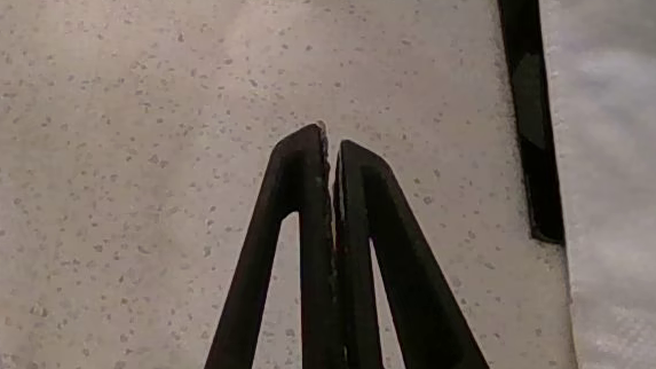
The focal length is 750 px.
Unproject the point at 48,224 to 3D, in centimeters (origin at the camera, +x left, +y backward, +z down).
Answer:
(12.0, -30.9, 1.7)

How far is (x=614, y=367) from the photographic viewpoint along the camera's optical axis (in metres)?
0.312

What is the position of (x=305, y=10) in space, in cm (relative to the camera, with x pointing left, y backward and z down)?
(1.3, -40.1, -9.3)

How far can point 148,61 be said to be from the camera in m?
0.366

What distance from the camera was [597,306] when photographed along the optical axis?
326mm

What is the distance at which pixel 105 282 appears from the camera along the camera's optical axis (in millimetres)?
299

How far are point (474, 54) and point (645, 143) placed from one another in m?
0.094

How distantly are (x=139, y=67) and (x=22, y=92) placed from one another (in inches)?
2.26

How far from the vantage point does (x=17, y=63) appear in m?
0.351

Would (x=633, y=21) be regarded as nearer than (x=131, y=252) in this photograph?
No

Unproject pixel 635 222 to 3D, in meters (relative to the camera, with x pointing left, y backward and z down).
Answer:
(-0.137, -0.349, 0.017)

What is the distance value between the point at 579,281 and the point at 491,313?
0.042m

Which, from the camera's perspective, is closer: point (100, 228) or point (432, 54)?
point (100, 228)

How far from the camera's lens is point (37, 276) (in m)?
0.296

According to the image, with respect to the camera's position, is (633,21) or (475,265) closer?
(475,265)

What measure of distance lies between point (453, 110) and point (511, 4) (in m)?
0.086

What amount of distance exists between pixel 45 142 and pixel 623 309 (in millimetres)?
263

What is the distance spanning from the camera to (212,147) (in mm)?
343

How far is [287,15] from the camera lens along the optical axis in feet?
1.304

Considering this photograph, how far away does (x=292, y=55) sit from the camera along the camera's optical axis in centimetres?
38.3

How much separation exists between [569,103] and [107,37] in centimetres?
23.4
